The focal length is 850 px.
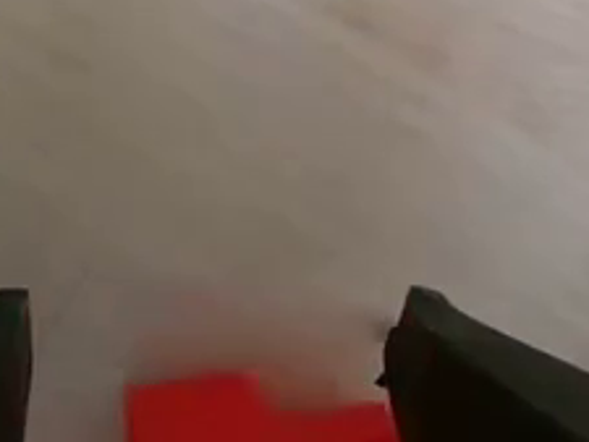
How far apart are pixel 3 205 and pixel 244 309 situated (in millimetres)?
37

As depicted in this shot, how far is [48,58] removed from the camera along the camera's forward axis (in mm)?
102

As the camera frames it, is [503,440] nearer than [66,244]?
Yes

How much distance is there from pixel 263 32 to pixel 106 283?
4.0 cm

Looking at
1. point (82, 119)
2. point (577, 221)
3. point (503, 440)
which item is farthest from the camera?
point (577, 221)

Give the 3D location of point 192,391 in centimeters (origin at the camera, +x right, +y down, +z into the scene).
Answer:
(-1.5, 2.4, 12.2)

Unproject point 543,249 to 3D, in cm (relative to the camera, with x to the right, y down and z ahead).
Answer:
(3.4, 0.4, 13.0)

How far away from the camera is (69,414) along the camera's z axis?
120 millimetres

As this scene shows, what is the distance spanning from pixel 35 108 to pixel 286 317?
0.152 ft

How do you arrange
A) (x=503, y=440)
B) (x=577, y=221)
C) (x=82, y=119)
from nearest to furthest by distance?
(x=503, y=440) → (x=82, y=119) → (x=577, y=221)

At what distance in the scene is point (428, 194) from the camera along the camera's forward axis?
0.122 meters

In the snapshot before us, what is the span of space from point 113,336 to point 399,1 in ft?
0.194

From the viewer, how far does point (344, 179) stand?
0.118 meters

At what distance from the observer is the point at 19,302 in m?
0.096

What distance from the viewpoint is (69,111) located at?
0.343 ft

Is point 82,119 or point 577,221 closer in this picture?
point 82,119

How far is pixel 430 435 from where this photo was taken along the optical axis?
0.098 meters

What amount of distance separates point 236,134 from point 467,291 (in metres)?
0.042

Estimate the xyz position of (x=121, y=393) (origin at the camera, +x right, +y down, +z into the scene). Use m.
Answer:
(-0.025, 0.025, 0.121)

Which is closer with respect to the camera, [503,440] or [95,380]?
[503,440]

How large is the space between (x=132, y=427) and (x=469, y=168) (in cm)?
5.8

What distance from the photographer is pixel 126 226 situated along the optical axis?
0.112 m

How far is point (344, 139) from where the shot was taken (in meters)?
0.116
